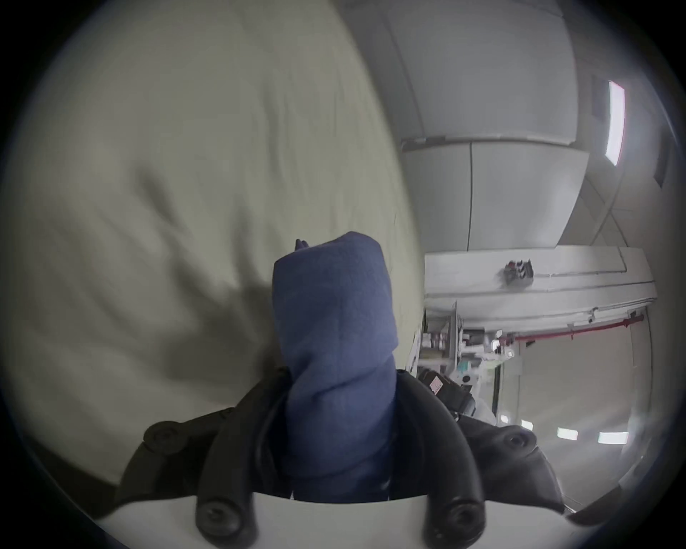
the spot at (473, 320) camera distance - 248.5 cm
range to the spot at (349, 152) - 30.6 cm
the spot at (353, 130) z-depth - 32.6 cm
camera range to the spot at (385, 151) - 57.9 cm
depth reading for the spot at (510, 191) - 115.1 cm
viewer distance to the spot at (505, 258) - 221.3 cm
